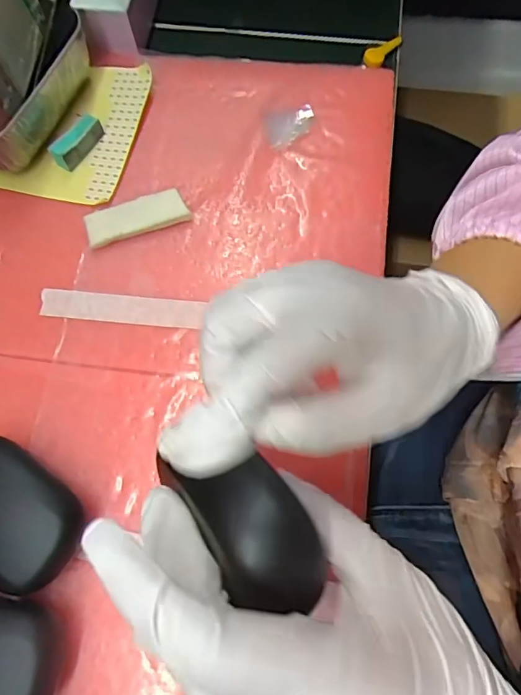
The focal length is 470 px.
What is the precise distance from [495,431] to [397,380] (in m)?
0.142

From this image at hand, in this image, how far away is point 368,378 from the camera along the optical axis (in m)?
0.178

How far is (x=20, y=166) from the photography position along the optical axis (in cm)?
32.8

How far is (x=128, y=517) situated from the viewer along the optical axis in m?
0.269

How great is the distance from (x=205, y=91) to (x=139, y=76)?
51 millimetres

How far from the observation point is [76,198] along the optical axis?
0.334 metres

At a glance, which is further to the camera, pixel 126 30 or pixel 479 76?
pixel 479 76

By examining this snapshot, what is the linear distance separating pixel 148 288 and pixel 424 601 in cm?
23.7

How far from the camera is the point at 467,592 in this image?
0.285 m

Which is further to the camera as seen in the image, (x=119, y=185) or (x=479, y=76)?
(x=479, y=76)

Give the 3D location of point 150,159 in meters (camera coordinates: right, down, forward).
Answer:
(-0.081, -0.139, 0.347)

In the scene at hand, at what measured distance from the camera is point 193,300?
0.310 m

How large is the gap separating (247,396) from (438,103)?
24.38 inches

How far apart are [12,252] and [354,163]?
25.0cm

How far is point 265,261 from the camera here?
0.317 meters

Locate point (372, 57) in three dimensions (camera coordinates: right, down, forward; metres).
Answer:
(0.088, -0.229, 0.372)

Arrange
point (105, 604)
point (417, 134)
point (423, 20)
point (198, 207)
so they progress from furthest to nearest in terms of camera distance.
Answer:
point (423, 20), point (417, 134), point (198, 207), point (105, 604)

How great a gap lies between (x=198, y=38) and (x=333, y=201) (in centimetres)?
20.5

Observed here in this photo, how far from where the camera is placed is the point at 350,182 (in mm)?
341

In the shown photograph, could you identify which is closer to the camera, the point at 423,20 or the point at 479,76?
the point at 423,20

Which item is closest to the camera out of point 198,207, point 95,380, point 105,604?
point 105,604

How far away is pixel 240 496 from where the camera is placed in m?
0.160

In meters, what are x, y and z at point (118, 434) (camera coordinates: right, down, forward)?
(-0.086, 0.052, 0.284)
